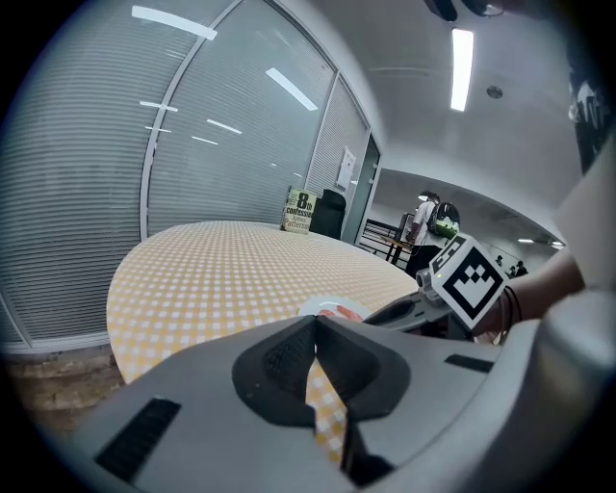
[INFO] more remote of the plate near (327, 306) and the spot at pixel (385, 283): the spot at pixel (385, 283)
[INFO] depth reading for the spot at pixel (350, 194): 202 cm
[INFO] camera range to the spot at pixel (357, 258): 65 cm
[INFO] more remote of the spot at pixel (392, 200) and the spot at pixel (312, 122): the spot at pixel (392, 200)
